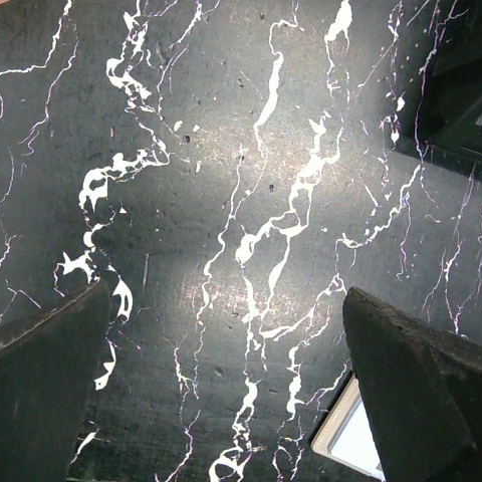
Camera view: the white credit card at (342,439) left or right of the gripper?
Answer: right
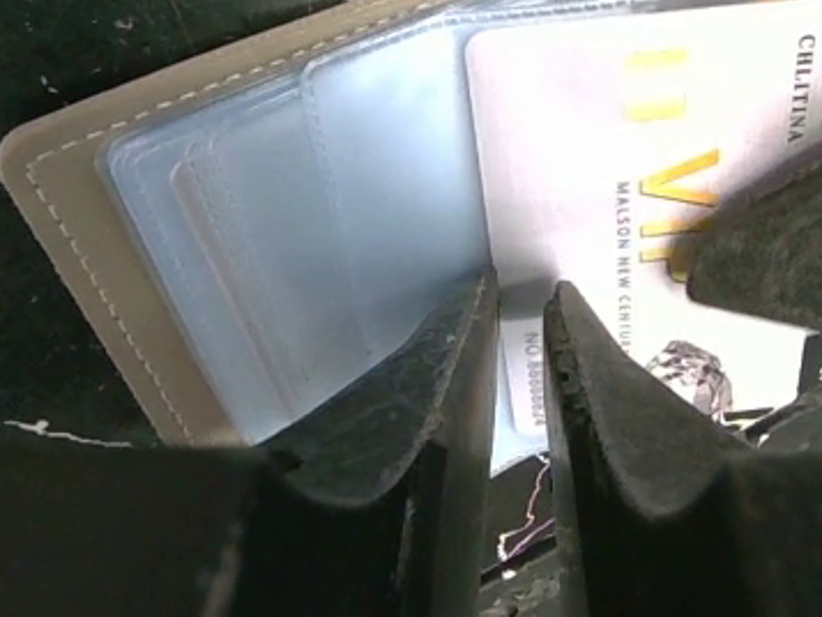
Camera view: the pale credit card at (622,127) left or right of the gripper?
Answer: right
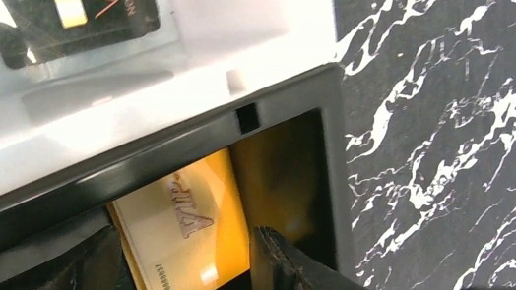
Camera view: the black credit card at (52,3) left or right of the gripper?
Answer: left
